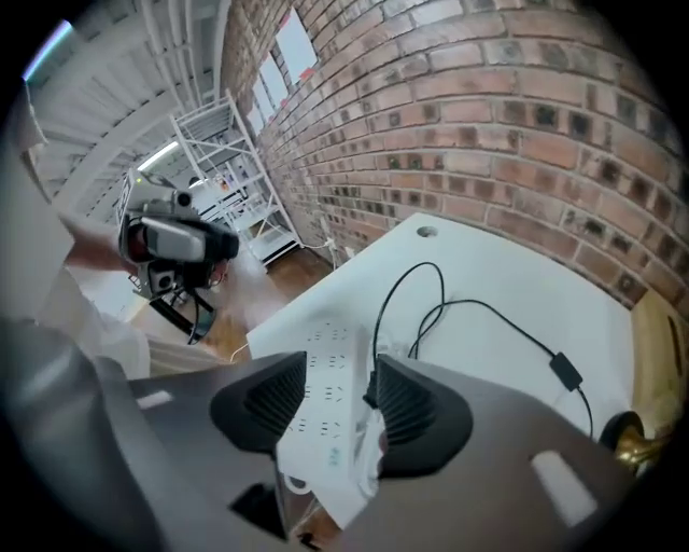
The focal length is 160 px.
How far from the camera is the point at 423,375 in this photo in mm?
62

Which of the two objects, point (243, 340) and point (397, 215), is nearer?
point (397, 215)

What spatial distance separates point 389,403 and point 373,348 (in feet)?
0.54

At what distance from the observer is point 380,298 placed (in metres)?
0.30

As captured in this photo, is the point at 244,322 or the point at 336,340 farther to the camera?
the point at 244,322

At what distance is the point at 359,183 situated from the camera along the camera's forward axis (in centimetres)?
62.2

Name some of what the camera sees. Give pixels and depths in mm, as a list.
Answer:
- white power strip (328, 345): 259 mm

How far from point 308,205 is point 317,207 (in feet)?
0.46

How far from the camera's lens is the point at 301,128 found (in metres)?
0.64

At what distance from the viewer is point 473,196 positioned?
317 millimetres

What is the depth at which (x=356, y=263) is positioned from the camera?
0.39m

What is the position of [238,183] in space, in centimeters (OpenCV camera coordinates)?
(-115.6, -101.6, 147.2)

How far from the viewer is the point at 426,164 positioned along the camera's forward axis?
0.36 meters

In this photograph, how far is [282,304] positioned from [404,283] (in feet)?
4.57

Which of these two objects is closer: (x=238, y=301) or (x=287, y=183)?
(x=287, y=183)

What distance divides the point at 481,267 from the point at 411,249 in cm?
16.0

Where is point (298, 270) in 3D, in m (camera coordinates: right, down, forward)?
(-0.502, -0.066, 1.794)

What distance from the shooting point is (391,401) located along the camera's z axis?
2.88 inches
